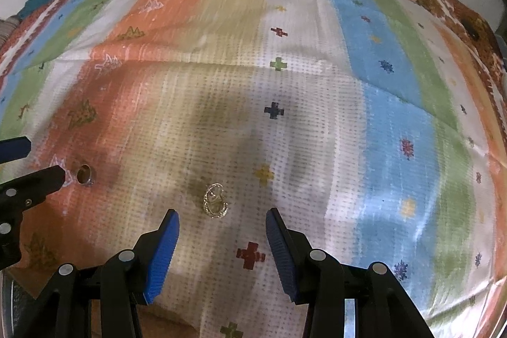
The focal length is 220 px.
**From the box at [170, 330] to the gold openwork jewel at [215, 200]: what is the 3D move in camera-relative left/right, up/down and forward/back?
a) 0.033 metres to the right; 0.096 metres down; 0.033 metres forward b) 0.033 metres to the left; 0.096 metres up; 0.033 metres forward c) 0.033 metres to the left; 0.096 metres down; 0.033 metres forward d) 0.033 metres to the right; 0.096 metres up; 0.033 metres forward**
d

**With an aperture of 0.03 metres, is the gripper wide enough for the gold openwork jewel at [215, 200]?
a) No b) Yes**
b

